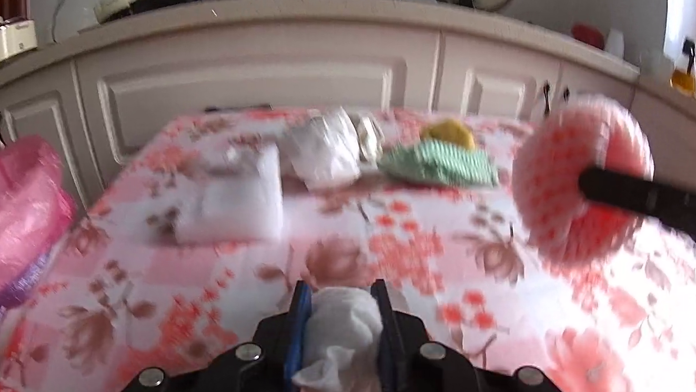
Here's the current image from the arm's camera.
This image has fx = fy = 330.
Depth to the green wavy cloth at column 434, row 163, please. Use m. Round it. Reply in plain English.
The green wavy cloth at column 434, row 163 lies at roughly 0.31 meters from the camera.
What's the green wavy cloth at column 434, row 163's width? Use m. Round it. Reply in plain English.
The width of the green wavy cloth at column 434, row 163 is 0.05 meters.
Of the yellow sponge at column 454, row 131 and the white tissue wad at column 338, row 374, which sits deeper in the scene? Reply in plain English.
Of the yellow sponge at column 454, row 131 and the white tissue wad at column 338, row 374, the one farther from the camera is the yellow sponge.
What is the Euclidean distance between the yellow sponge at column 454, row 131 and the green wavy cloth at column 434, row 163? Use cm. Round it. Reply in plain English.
The vector from the yellow sponge at column 454, row 131 to the green wavy cloth at column 434, row 163 has a length of 7 centimeters.
